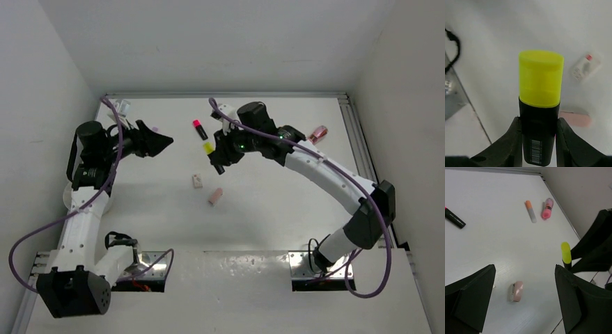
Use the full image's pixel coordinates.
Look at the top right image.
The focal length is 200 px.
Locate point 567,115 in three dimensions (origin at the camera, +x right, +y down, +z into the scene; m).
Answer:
(0.071, 0.059, 0.349)

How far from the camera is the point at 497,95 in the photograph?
44.9 centimetres

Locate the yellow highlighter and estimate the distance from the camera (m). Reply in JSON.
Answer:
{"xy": [539, 96], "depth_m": 0.120}

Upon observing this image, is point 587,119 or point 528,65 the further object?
point 587,119

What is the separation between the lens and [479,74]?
473 mm

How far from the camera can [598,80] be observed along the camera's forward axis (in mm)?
364

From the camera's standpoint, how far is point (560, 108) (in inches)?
15.27

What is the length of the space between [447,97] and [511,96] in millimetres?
172

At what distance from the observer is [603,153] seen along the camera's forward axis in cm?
34.5

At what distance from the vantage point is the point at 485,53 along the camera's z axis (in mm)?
474

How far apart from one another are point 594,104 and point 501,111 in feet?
0.663

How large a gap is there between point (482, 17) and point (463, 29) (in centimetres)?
6.1

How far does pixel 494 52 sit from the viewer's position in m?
0.464

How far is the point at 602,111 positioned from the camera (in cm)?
35.5

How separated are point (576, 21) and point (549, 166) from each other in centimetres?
30.1

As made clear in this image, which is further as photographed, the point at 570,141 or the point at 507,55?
the point at 507,55

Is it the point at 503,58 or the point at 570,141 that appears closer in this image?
the point at 570,141

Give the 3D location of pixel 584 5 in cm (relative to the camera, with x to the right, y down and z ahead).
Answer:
(11.4, -15.9, 39.2)
